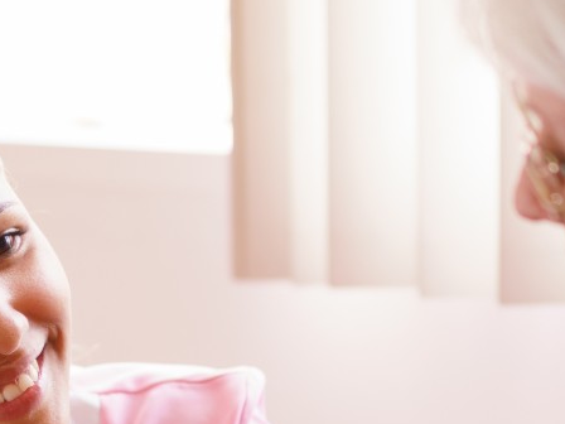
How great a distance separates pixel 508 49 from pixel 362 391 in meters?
0.99

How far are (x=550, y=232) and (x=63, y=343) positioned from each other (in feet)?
1.40

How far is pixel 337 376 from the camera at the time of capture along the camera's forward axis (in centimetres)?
186

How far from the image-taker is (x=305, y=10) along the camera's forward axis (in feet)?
5.76

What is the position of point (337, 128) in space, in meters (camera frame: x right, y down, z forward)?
(0.05, -0.07, 1.73)

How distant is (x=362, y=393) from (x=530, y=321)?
0.21 meters

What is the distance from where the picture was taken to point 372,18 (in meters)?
1.70

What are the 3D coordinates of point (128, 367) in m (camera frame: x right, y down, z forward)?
(-0.12, 0.12, 1.57)

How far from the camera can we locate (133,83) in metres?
2.24

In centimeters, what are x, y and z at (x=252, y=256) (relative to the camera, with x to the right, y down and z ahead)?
(-3, 4, 180)

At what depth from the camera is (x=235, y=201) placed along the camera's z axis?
1801 millimetres

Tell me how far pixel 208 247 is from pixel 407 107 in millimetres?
313

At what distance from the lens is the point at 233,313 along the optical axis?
1929 millimetres

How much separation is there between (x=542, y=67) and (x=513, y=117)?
0.75m

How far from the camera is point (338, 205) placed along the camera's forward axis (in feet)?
5.68

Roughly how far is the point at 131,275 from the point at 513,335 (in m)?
0.46

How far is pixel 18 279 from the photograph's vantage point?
1.34m

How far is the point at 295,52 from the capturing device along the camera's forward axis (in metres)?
1.76
